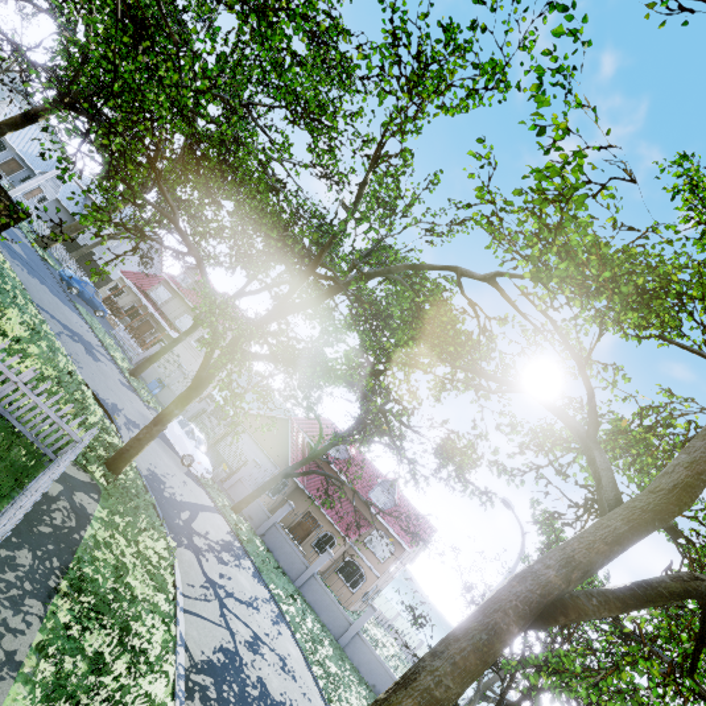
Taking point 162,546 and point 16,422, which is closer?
point 16,422

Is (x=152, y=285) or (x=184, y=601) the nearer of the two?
(x=184, y=601)

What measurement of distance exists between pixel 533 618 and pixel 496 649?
48 cm

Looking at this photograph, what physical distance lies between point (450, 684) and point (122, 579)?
7431mm

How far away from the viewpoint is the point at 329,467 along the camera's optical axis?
36.4m

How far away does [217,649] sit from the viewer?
9.95m

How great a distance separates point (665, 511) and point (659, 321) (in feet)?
20.9

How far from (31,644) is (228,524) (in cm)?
1567

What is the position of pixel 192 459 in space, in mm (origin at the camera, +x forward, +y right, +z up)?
(21719, -8048, -5469)

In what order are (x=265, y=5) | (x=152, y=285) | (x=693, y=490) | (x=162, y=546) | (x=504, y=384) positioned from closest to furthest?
(x=693, y=490) < (x=265, y=5) < (x=504, y=384) < (x=162, y=546) < (x=152, y=285)

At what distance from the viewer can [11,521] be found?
5.32 meters

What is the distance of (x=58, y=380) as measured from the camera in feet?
47.8

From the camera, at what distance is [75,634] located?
20.9 ft

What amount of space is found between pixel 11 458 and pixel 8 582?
3.08 metres

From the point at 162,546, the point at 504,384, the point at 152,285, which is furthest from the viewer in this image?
the point at 152,285

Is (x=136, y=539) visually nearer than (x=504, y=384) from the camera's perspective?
No

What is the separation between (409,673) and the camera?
396 centimetres

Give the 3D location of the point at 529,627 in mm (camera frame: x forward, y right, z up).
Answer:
(4007, 1786, -2765)

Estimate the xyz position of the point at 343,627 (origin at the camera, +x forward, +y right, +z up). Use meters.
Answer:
(21.25, -0.41, -14.23)

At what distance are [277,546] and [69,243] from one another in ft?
126

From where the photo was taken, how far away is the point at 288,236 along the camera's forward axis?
15254mm

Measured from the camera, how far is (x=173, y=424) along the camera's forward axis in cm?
2299

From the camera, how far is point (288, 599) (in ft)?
62.4
